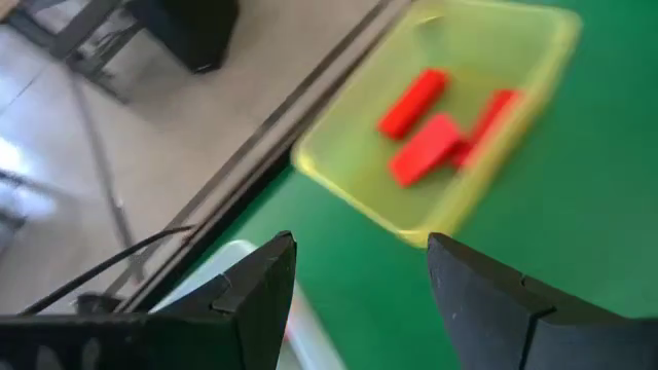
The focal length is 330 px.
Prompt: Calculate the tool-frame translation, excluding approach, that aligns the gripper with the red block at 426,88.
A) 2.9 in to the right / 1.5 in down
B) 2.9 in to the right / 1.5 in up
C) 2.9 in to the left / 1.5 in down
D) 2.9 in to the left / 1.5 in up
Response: B) 2.9 in to the right / 1.5 in up

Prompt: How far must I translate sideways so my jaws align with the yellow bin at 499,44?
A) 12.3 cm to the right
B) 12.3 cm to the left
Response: A) 12.3 cm to the right

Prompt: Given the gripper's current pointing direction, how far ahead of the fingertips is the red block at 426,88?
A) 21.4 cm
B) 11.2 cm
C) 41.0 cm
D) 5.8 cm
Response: A) 21.4 cm

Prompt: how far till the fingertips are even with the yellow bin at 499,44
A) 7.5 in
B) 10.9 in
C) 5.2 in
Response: A) 7.5 in

